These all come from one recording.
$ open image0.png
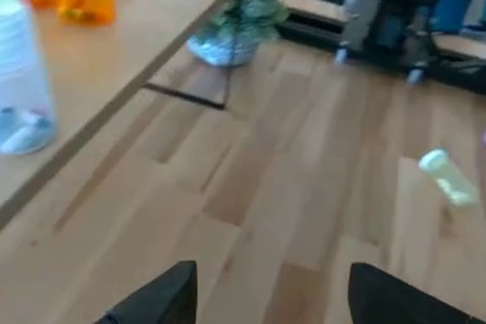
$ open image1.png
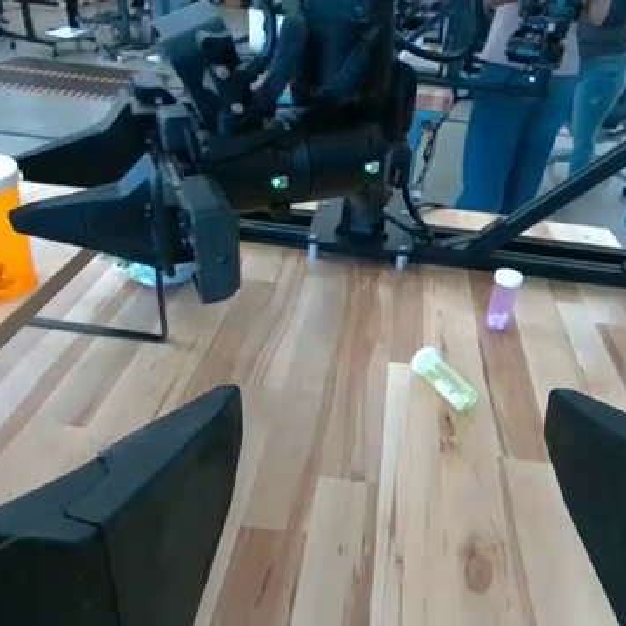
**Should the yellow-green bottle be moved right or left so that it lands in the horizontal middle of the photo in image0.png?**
left

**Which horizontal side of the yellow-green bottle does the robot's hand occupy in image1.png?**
left

